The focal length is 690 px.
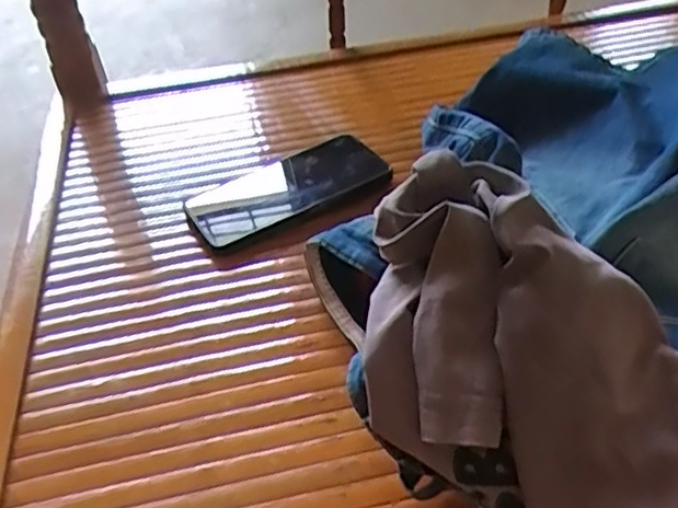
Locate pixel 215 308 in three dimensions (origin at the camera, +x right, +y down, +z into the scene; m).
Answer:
(-0.090, 0.040, 0.504)

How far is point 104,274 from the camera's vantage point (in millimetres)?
542

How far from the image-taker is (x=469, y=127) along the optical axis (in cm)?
46.6

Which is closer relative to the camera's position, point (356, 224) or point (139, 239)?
point (356, 224)

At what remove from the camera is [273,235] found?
21.10 inches

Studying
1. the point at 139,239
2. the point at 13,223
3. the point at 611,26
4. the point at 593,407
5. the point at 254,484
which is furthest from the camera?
the point at 13,223

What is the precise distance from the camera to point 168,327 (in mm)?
491

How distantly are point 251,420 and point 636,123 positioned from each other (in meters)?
0.375

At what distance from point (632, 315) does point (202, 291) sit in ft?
0.984

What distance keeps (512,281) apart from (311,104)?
40.8 centimetres

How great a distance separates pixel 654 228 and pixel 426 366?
0.196 metres

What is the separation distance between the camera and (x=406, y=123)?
2.202 feet

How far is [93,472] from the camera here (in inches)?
15.65

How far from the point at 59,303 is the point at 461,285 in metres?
0.323

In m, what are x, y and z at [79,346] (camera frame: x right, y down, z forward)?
(-0.183, 0.065, 0.486)

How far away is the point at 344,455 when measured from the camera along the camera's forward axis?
39.5cm

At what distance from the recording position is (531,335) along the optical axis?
32.6cm

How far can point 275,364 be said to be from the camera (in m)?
0.458

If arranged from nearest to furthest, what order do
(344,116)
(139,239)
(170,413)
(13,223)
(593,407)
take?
(593,407) → (170,413) → (139,239) → (344,116) → (13,223)

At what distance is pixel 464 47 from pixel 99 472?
53.3 cm

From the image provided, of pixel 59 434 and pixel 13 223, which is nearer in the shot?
pixel 59 434

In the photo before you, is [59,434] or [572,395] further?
[59,434]

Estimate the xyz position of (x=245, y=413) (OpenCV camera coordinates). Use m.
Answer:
(-0.057, 0.098, 0.425)
